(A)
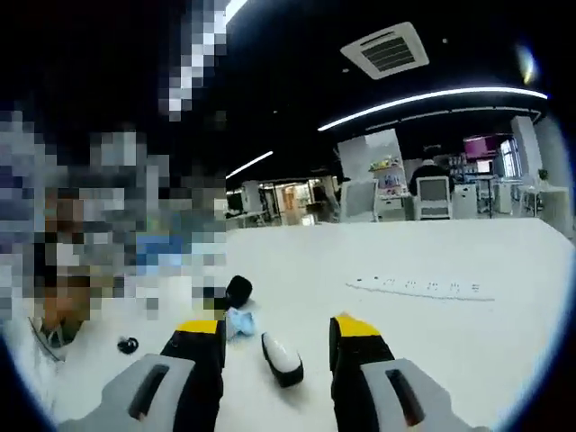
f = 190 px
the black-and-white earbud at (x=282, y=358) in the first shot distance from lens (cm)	14
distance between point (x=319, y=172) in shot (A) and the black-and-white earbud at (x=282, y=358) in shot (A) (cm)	592
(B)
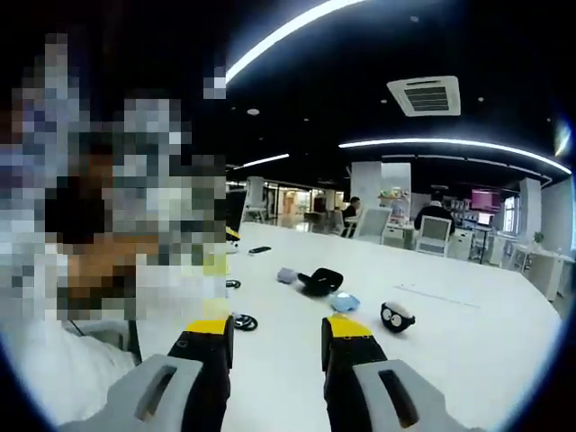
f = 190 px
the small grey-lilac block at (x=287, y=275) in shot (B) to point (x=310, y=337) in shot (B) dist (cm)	23
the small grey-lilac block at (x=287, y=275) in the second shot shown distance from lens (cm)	49
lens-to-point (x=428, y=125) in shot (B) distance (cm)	212
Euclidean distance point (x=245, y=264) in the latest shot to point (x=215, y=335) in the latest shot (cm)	54
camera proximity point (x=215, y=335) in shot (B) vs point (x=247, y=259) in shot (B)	point (x=215, y=335) in shot (B)
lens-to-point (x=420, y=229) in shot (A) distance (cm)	55
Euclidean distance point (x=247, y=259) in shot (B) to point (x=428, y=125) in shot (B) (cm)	352
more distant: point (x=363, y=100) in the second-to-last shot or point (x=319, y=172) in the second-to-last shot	point (x=319, y=172) in the second-to-last shot
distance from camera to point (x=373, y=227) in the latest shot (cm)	169
